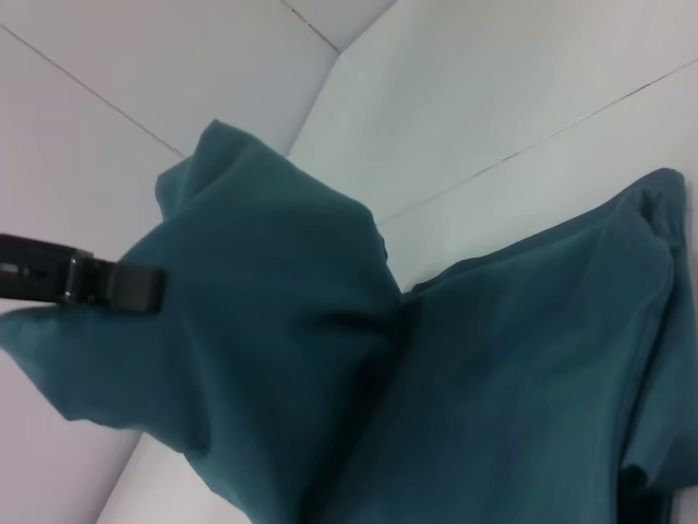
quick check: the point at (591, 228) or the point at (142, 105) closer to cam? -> The point at (591, 228)
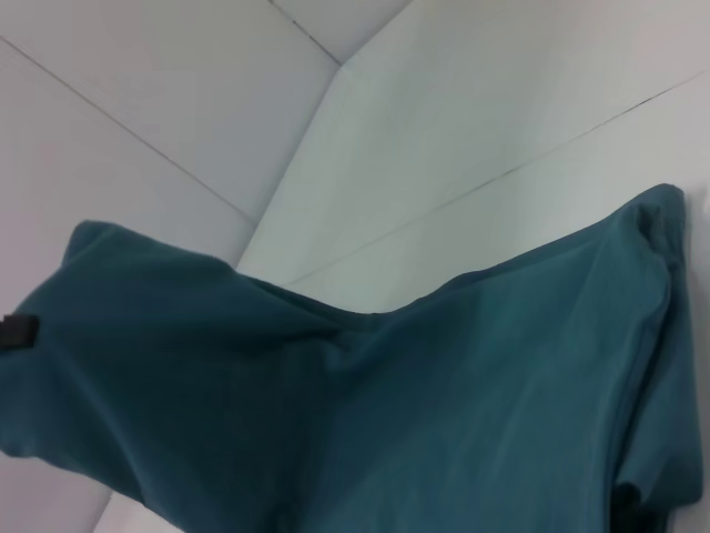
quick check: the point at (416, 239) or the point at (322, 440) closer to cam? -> The point at (322, 440)
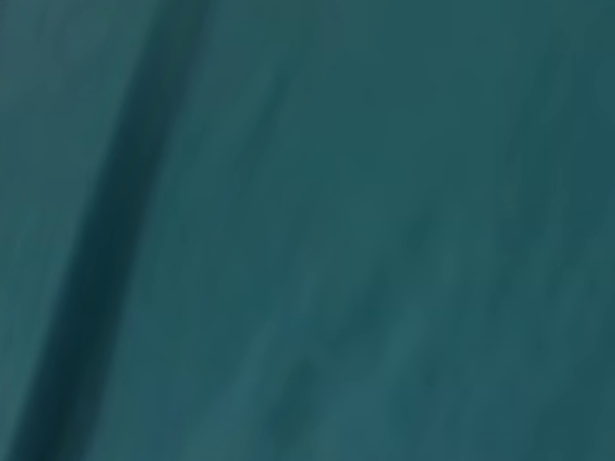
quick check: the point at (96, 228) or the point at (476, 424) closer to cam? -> The point at (476, 424)
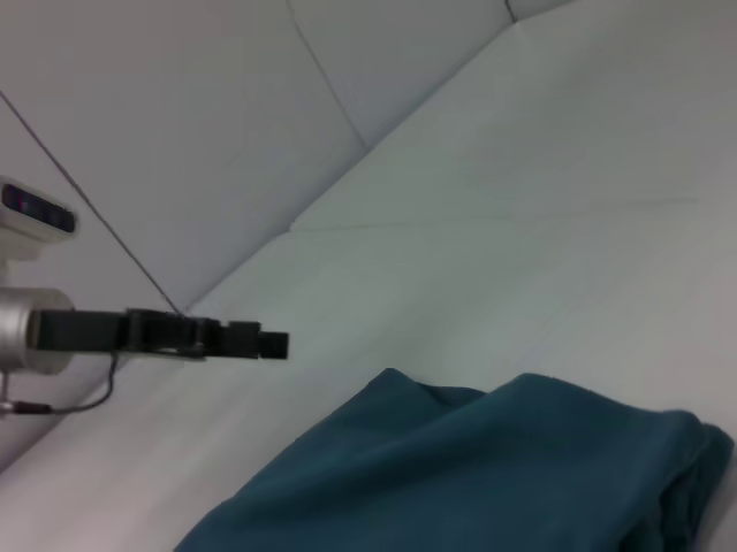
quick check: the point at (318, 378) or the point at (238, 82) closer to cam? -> The point at (318, 378)
